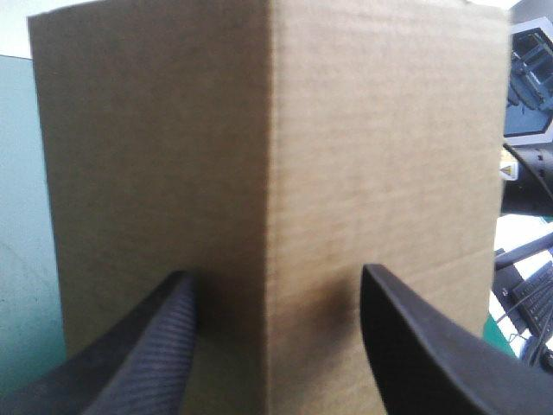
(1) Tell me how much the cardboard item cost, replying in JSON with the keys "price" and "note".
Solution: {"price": null, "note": "The price can't be told from the photo."}
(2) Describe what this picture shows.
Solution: A plain brown cardboard box fills most of the view, with two dark, blurry gripper fingers at the bottom edge and some dark equipment and cables at the right.
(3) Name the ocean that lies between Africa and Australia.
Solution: The Indian Ocean lies between Africa and Australia.
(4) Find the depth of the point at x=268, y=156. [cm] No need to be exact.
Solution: 10
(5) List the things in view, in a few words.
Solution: Cardboard box, two dark gripper fingers, dark equipment, cables
